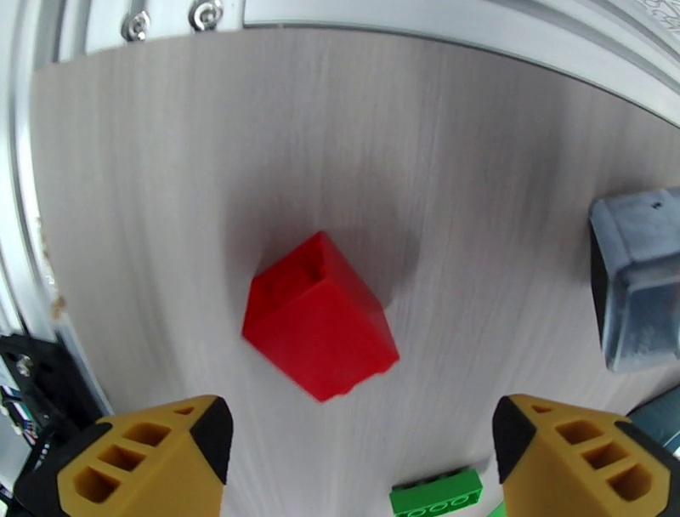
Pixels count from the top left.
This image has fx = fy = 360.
**hey which is further back, the point at (310, 139) or the point at (328, 474)**
That's the point at (328, 474).

**Camera distance of the point at (587, 418)?**
Depth: 6.5 cm.

**Give me the depth of the point at (201, 445).**
It's about 7.2 cm away.

**How far into the scene is the point at (580, 363), counting from the camera?**
The camera is 17.8 cm from the point at (580, 363).

**Estimate the distance that separates the point at (605, 135) and the point at (580, 363).**
Straight line: 13.8 cm.

**Is the separation between the point at (594, 28) and the camera under 20 cm? Reply YES or NO.**
YES.

